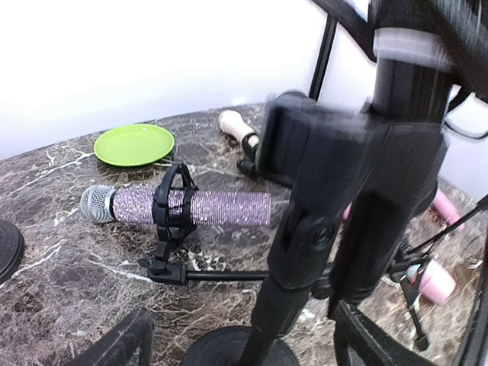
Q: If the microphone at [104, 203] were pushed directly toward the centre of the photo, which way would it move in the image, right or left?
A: right
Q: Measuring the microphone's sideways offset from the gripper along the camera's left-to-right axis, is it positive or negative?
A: negative
